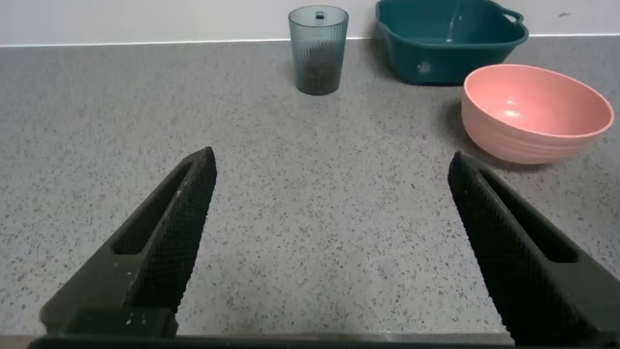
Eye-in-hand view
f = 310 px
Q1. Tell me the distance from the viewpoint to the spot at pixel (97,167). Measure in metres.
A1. It's roughly 0.387 m from the lens.

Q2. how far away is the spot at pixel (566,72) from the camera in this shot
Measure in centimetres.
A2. Estimated at 52.2 cm.

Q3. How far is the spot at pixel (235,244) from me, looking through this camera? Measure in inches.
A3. Roughly 12.0 in from the viewpoint.

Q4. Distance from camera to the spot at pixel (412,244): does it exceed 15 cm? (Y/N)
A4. Y

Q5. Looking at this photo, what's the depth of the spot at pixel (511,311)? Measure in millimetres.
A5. It's roughly 82 mm from the lens.

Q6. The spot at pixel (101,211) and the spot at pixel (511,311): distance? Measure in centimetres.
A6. My estimate is 37.5 cm.

